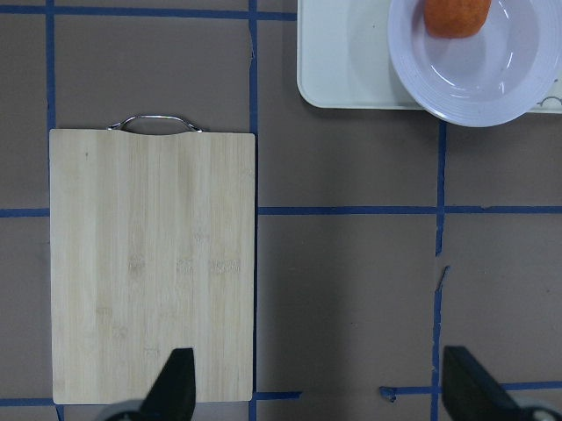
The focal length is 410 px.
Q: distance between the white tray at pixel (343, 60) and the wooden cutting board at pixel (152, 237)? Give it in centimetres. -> 31.8 cm
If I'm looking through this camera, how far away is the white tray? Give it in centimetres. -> 50.3 cm
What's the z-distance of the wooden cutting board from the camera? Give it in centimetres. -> 48.7 cm
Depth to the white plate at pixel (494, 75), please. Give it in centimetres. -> 51.8 cm
